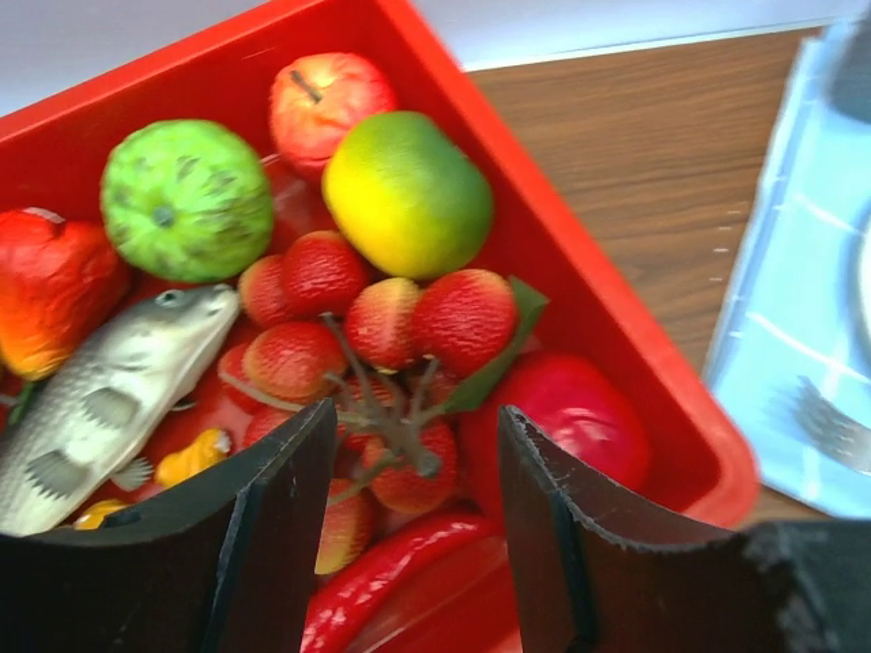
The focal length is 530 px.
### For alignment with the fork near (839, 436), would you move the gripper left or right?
Right, no doubt.

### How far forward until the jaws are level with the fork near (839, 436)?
5.3 cm forward.

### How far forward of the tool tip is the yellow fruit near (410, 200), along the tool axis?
The yellow fruit near (410, 200) is 9.5 cm ahead.

